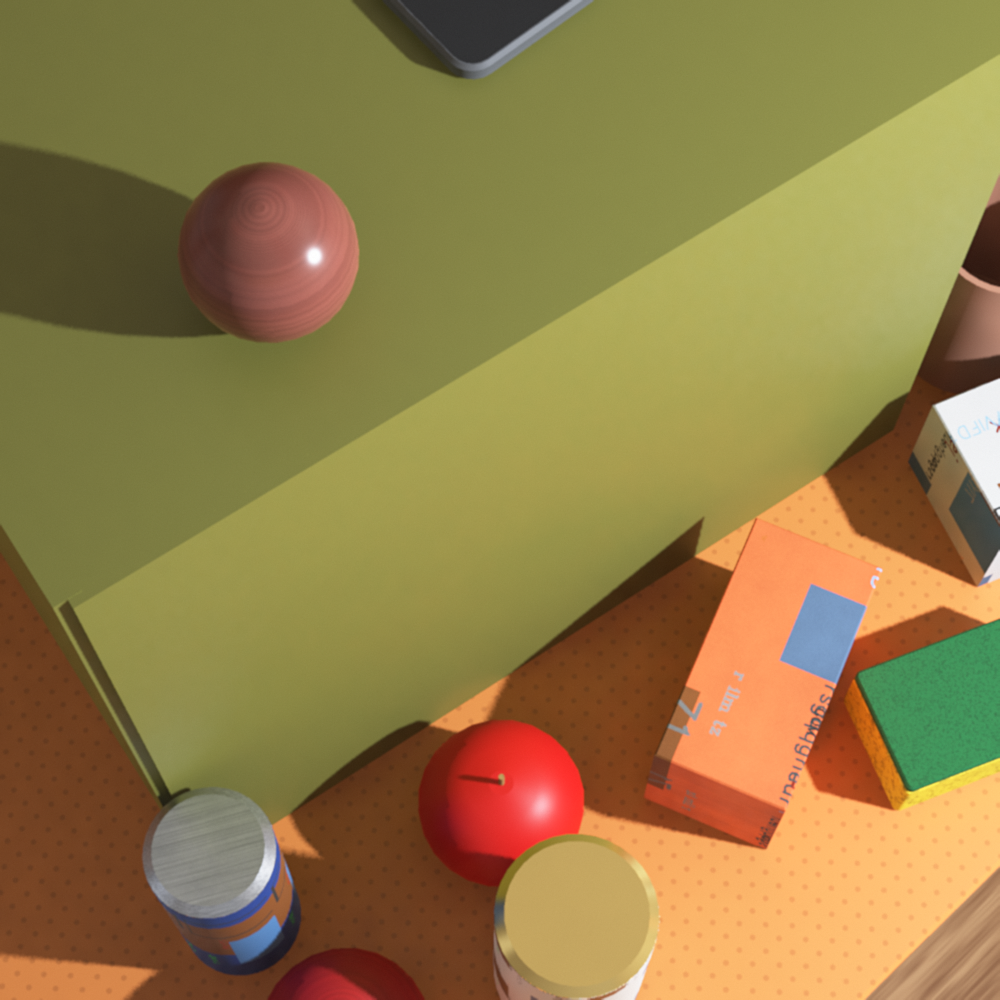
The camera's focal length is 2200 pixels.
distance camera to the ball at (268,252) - 26.2 inches.
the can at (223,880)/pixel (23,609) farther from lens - Pixel (23,609).
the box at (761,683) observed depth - 37.9 inches.
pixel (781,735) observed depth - 37.5 inches.
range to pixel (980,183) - 33.7 inches.
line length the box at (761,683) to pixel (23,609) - 14.0 inches.
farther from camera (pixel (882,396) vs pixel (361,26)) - Pixel (882,396).
